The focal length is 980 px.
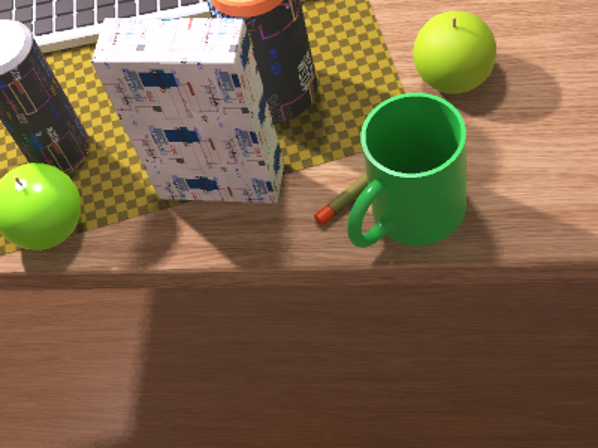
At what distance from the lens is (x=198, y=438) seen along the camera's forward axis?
1.46 m

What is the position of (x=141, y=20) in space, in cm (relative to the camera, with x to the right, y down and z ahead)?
(-10.4, -13.4, 64.6)

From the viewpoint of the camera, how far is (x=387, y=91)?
795 mm

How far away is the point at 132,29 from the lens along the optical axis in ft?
2.11

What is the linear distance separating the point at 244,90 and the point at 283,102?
12.8 centimetres

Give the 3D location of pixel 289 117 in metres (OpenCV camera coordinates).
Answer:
(-0.008, -0.085, 0.786)

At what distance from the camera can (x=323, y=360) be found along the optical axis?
149.9cm

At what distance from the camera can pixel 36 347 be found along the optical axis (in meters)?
1.58

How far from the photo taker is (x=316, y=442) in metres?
1.43

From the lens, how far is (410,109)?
0.69 m

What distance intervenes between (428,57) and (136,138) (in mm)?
229

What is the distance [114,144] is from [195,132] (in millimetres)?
147

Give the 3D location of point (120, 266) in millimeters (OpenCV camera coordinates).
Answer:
(-137, 33, 748)

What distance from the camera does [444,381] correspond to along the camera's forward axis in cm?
145.3

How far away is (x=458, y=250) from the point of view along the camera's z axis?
0.71 meters
